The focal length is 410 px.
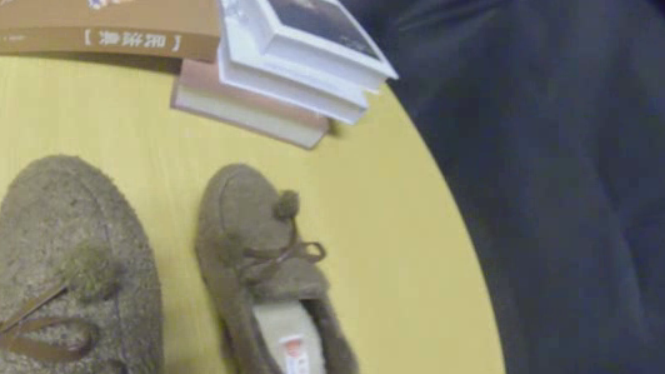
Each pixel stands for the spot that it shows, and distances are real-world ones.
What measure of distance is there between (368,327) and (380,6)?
0.78 m

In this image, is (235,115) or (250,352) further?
(235,115)

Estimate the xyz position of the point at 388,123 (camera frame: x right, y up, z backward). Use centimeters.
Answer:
(9.2, 11.4, -63.5)

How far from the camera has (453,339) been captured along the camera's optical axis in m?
0.44

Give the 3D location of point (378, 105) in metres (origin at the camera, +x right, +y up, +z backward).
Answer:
(0.082, 0.151, -0.658)

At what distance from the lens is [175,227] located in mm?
315

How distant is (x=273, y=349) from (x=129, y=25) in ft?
1.19

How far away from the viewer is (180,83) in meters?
0.38

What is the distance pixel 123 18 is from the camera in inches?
14.02

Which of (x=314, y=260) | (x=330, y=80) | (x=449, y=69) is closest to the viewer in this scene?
(x=314, y=260)

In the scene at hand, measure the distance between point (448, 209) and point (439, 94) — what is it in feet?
2.05

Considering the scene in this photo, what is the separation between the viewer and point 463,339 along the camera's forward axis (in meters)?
0.45

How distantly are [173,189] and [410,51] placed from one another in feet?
2.78

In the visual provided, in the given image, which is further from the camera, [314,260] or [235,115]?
[235,115]

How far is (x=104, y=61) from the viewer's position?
0.39 metres

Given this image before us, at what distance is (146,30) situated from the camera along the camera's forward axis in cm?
35.7

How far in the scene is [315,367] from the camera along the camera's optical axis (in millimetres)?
257

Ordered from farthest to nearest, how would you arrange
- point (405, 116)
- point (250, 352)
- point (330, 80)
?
point (405, 116) > point (330, 80) > point (250, 352)

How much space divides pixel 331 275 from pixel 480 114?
79.5 cm

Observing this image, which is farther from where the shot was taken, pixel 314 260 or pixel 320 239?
pixel 320 239

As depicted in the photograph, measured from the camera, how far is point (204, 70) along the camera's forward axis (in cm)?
40.2

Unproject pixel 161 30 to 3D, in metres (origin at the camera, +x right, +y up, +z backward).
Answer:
(-0.147, 0.188, -0.363)

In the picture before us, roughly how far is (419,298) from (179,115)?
335mm
